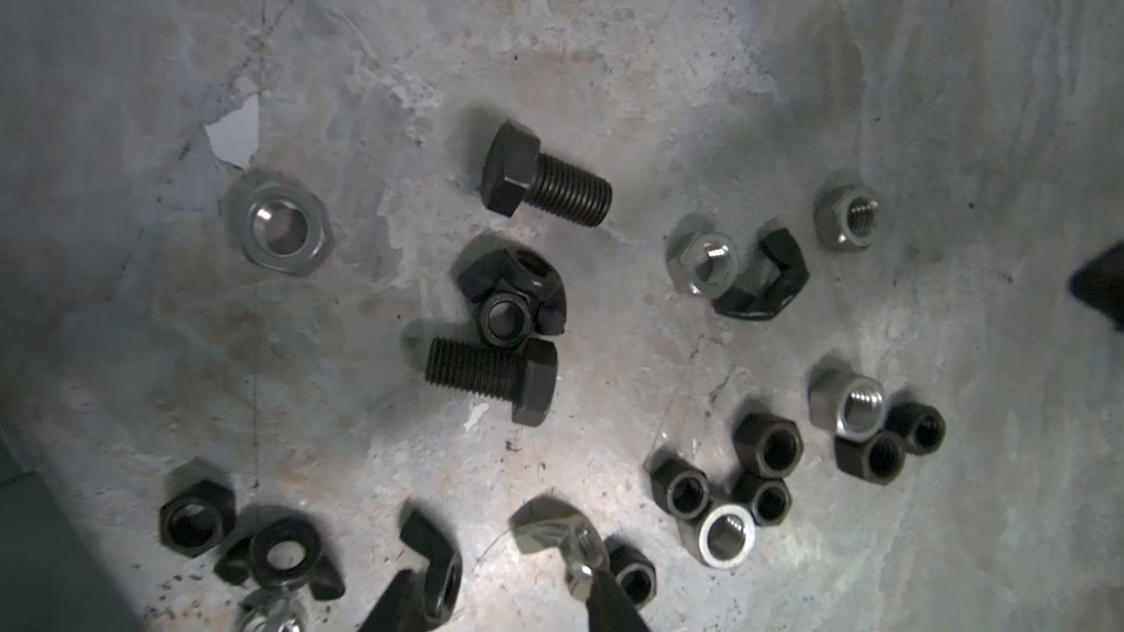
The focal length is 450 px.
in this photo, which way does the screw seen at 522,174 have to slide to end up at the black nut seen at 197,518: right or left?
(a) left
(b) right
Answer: a
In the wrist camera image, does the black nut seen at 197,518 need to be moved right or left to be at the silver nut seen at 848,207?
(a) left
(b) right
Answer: b
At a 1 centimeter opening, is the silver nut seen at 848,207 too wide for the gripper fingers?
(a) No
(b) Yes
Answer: b
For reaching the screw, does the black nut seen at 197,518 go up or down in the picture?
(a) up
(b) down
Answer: a
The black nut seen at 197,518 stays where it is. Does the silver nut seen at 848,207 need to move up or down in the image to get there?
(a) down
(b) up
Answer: a
